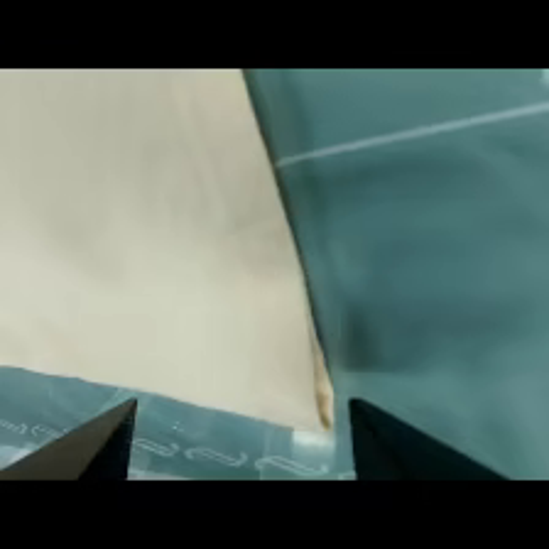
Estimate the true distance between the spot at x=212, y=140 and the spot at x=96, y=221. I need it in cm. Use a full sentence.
The spot at x=212, y=140 and the spot at x=96, y=221 are 5.6 centimetres apart.
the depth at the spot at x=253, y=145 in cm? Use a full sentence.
The distance between the lens and the spot at x=253, y=145 is 14.3 centimetres.
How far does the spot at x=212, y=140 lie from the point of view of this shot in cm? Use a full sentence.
From the viewpoint of this photo, the spot at x=212, y=140 is 14.6 centimetres away.
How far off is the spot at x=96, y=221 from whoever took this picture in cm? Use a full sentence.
Looking through the camera, the spot at x=96, y=221 is about 18.2 centimetres away.
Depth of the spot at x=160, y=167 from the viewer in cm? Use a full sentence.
The camera sees the spot at x=160, y=167 at a depth of 15.8 centimetres.
